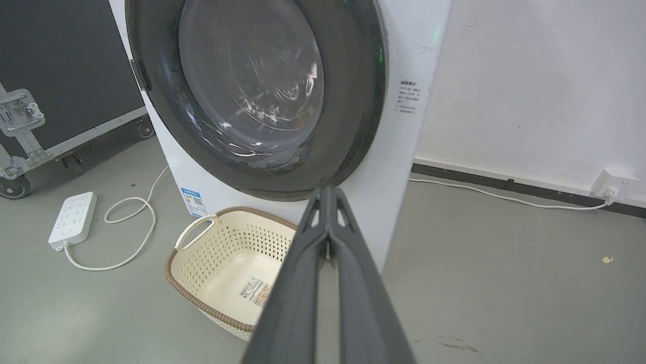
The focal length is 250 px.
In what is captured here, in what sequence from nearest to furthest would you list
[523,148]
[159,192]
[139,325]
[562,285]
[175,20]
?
[175,20], [139,325], [562,285], [523,148], [159,192]

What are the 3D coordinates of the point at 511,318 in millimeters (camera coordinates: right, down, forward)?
(453, 329, 566)

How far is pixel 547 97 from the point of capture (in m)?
0.736

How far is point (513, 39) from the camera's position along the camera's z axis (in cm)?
68.9

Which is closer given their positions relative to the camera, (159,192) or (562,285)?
(562,285)

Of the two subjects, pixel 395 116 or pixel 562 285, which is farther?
pixel 562 285

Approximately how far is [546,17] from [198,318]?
1190mm

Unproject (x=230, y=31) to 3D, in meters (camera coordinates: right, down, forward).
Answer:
(-0.162, -0.268, 0.437)

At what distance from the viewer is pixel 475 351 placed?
514 mm

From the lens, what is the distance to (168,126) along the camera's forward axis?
0.545 metres

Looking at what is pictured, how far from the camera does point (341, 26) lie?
31.7 cm

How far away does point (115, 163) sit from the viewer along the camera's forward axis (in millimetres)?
1121

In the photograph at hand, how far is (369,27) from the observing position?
0.296m

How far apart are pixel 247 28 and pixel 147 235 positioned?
27.42 inches

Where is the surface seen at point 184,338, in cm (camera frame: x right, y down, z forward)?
(-30.2, 34.8, 53.1)

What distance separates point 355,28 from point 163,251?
0.766m

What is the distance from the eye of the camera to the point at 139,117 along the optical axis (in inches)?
47.71

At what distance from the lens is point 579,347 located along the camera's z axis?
505 millimetres

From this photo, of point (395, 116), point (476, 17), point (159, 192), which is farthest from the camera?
point (159, 192)

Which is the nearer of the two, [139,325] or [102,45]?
[139,325]

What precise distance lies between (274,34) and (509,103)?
78.3 centimetres

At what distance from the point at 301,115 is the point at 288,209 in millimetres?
240

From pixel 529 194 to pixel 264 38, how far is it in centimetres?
105.3
